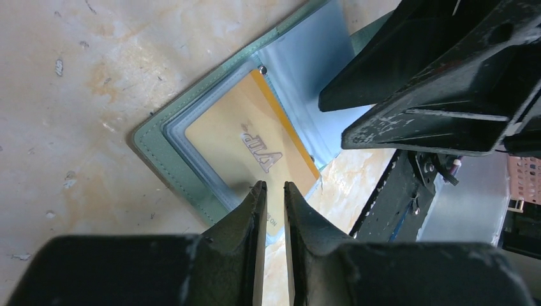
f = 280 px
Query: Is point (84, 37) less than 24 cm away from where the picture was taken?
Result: Yes.
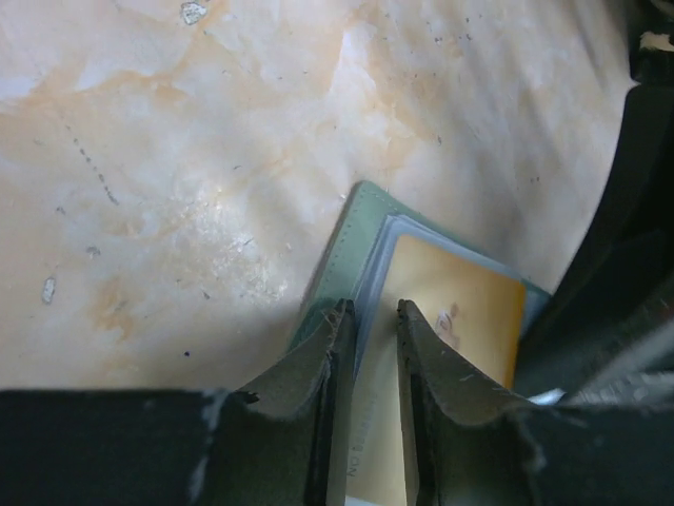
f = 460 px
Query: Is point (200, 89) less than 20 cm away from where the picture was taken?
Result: Yes.
